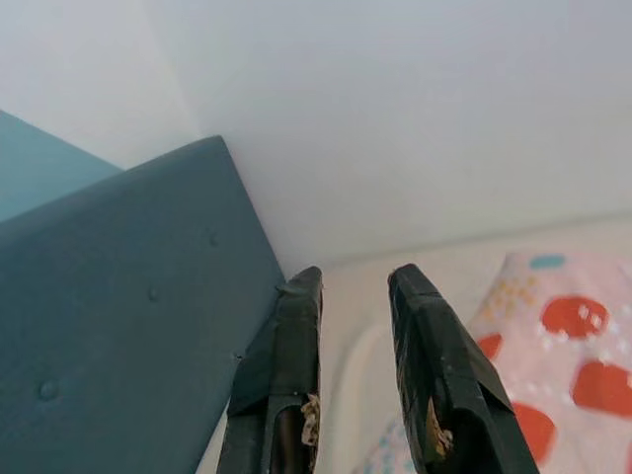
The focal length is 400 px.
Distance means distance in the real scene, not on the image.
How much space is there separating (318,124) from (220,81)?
0.234 m

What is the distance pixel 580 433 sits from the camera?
323mm

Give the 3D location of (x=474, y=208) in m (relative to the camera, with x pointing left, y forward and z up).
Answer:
(-0.344, 0.868, 0.051)

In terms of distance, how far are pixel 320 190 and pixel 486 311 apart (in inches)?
19.82

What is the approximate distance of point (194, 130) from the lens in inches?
36.53

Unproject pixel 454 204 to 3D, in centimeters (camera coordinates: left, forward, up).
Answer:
(-30.2, 87.2, 6.0)

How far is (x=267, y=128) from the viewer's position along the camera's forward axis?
35.19 inches

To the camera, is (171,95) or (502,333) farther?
(171,95)

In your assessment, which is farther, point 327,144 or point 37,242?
point 327,144

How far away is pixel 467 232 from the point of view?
0.894m

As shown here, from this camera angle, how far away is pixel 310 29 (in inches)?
31.44

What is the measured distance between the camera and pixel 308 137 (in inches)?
34.74

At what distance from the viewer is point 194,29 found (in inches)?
32.84

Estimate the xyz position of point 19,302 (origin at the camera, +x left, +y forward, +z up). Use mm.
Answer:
(336, 451, -80)

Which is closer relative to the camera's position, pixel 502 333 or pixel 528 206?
pixel 502 333

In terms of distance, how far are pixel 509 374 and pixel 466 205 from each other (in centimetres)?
53.4

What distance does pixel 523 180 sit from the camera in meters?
0.826

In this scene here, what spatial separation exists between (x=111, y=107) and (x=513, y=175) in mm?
846

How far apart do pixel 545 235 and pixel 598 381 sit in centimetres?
57.0

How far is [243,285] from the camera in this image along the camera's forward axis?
859 millimetres

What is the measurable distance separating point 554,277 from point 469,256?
360mm
